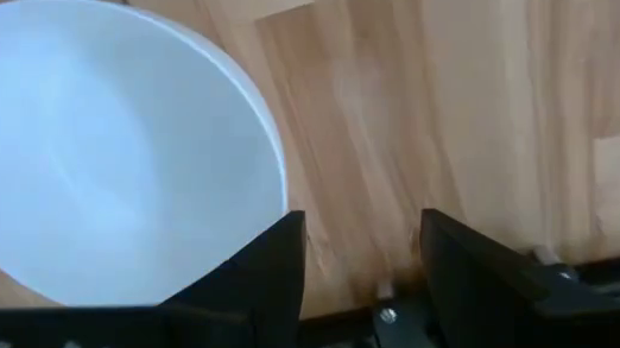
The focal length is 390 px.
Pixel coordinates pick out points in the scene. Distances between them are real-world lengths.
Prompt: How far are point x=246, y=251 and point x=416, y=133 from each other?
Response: 15.7 cm.

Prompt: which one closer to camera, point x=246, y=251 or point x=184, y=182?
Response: Point x=246, y=251.

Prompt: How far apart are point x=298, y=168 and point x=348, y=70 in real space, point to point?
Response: 6.4 cm.

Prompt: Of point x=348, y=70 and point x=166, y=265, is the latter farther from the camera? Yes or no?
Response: Yes.

